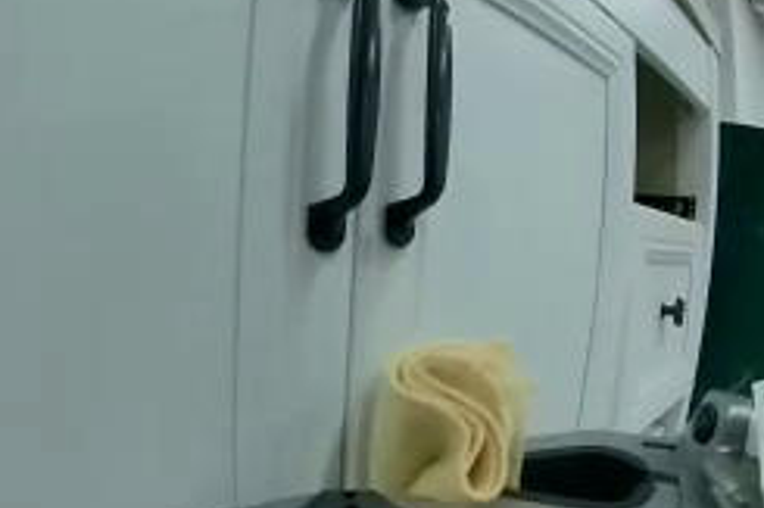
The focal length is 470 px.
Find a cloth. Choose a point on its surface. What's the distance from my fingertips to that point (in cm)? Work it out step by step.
Where the fingertips would meet: at (372, 471), depth ≈ 11.0 cm
Cloth: at (450, 419), depth ≈ 16.4 cm
Ahead = object depth - fingertip depth = 16.4 - 11.0 = 5.4 cm
Right of the fingertips ≈ 3.2 cm
Down from the fingertips ≈ 0.6 cm
Total distance = √(ahead² + right² + down²) = √(5.4² + 3.2² + 0.6²) = 6.3 cm
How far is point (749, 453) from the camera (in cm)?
13.6
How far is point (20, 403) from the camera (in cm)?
12.5
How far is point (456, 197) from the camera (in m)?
0.231
